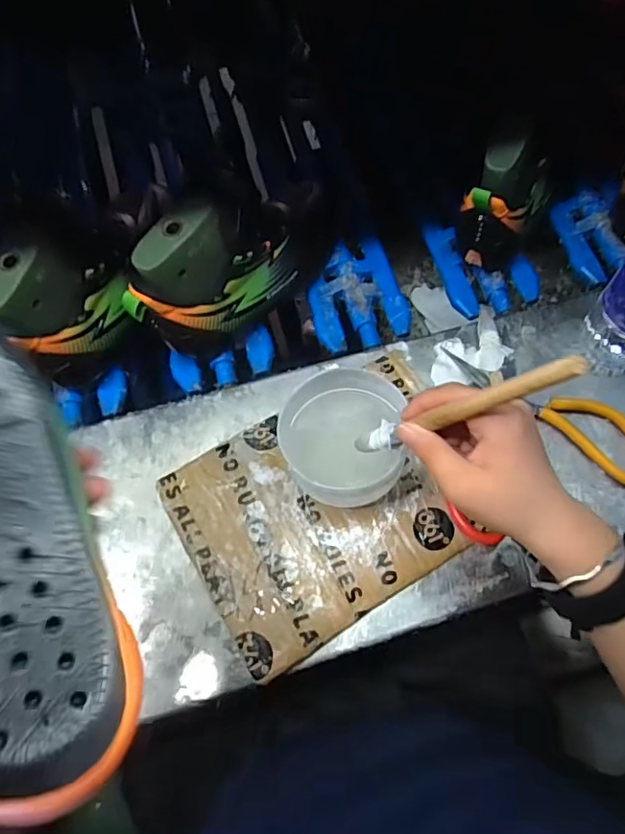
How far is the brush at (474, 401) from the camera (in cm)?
31.3
